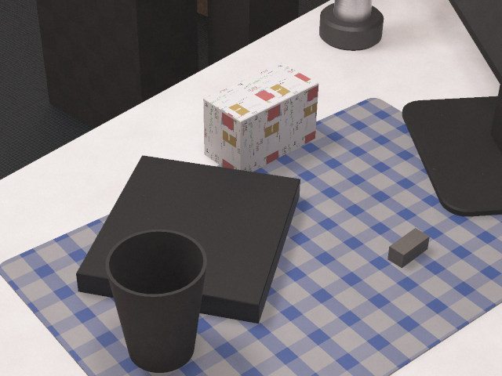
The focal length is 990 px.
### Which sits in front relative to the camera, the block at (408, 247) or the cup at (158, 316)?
The cup

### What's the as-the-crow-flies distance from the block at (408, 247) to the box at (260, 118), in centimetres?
Approximately 22 cm

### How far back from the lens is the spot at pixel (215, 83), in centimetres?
Approximately 126 cm

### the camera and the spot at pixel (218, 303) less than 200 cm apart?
Yes

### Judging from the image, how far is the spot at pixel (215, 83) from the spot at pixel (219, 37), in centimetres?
Approximately 124 cm

